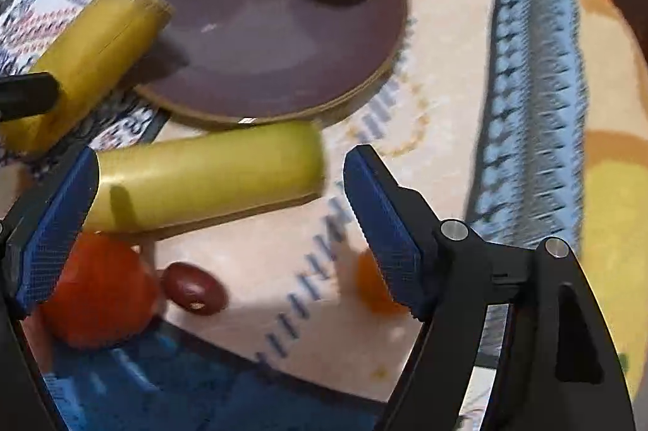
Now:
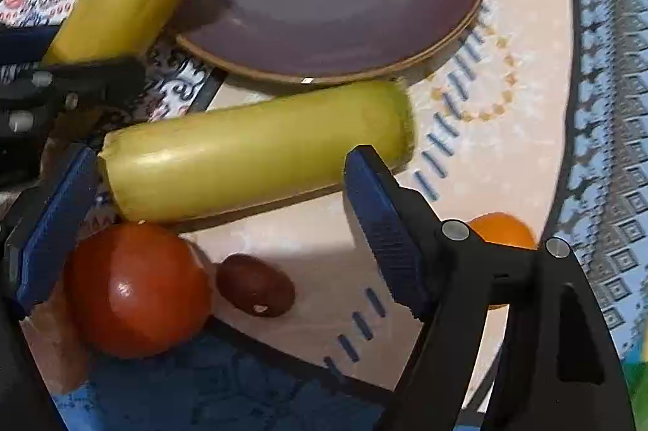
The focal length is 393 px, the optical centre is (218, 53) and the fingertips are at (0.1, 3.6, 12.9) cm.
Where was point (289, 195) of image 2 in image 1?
[221, 214]
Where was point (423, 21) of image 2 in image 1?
[343, 71]
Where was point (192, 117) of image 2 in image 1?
[141, 147]
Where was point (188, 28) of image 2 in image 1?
[145, 79]
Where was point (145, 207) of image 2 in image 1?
[102, 219]
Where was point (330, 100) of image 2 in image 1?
[256, 137]
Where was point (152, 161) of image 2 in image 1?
[108, 181]
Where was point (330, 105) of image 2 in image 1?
[256, 141]
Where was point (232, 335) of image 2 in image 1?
[175, 332]
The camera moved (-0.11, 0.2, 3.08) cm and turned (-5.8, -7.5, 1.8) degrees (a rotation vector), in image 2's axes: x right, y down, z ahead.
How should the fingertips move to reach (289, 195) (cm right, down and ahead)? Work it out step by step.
Match in image 1: (221, 214)
Lens distortion: too large to triangulate
Estimated depth ≈ 12.7 cm
Right of the camera ≈ 2.4 cm
Down from the camera ≈ 4.9 cm
From the fingertips = (right, down, depth) - fingertips = (2.4, 4.9, 12.7) - (0.1, 3.6, 12.9) = (2.3, 1.3, -0.2) cm
Is that point where the fingertips would close? maybe
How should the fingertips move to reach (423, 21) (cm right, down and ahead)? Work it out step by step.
Match in image 1: (343, 71)
Lens distortion: too large to triangulate
Estimated depth ≈ 15.7 cm
Right of the camera ≈ 9.1 cm
Down from the camera ≈ -1.4 cm
From the fingertips = (right, down, depth) - fingertips = (9.1, -1.4, 15.7) - (0.1, 3.6, 12.9) = (9.0, -5.0, 2.8) cm
Is that point where the fingertips would close? no
